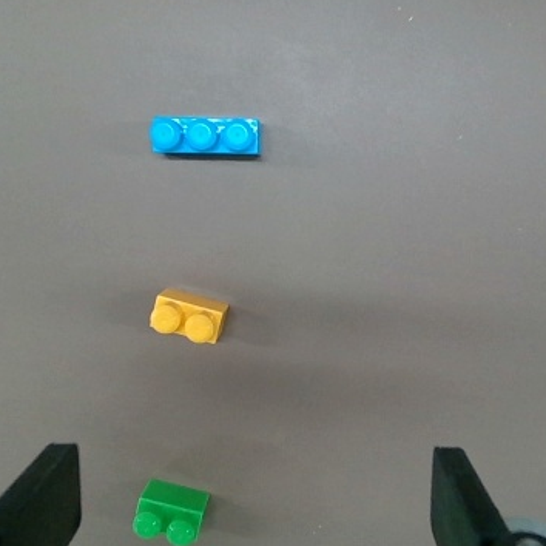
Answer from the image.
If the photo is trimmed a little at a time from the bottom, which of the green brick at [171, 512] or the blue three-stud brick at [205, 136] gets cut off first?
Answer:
the green brick
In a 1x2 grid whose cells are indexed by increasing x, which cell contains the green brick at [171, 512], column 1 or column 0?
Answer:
column 0
